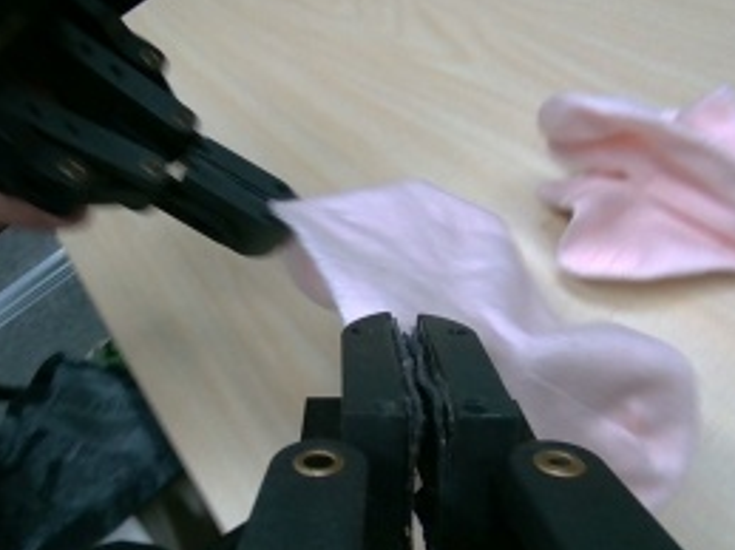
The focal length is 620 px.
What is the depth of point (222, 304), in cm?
29.2
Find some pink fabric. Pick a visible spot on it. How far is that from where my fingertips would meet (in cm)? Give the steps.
Where the fingertips would meet: at (399, 364), depth ≈ 11.2 cm
Pink fabric: at (676, 205), depth ≈ 23.8 cm
Ahead = object depth − fingertip depth = 23.8 − 11.2 = 12.6 cm
Right of the fingertips ≈ 11.8 cm
Down from the fingertips ≈ -5.4 cm
Straight-line distance = √(ahead² + right² + down²) = √(12.6² + 11.8² + (-5.4)²) = 18.1 cm
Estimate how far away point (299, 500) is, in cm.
6.5
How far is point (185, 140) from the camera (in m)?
0.194
